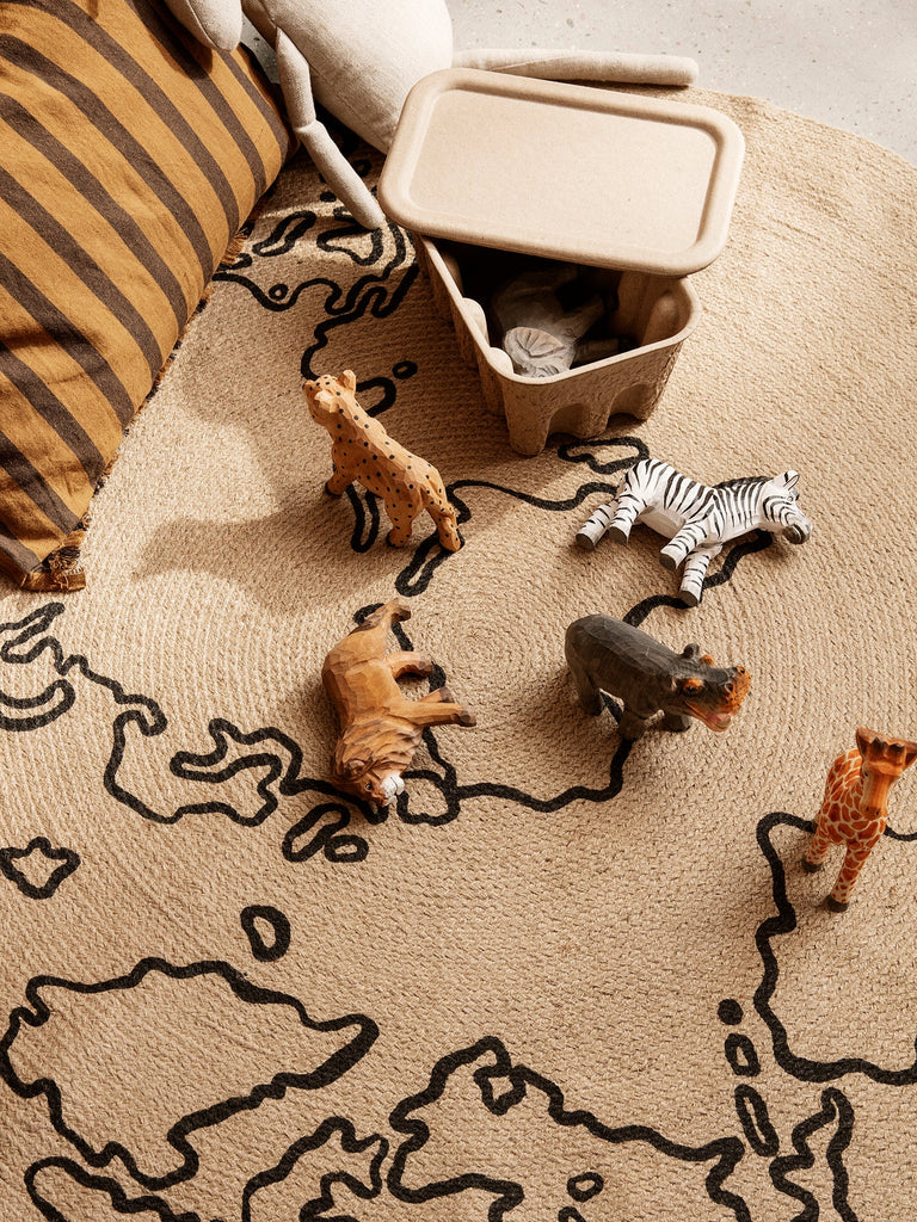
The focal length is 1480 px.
- distance camera the molded pulp storage box @ (566, 211)
I need it in mm. Tell me briefly.
- Approximately 942mm.
- What's the distance from my viewpoint to the wooden cheetah figurine @ (377, 462)? I need it in mm. Tell me briefly.
- Roughly 917mm.
- Distance of the wooden zebra figurine @ (696, 514) from the lens? I need it in mm. Tell me briefly.
- The depth is 948mm.
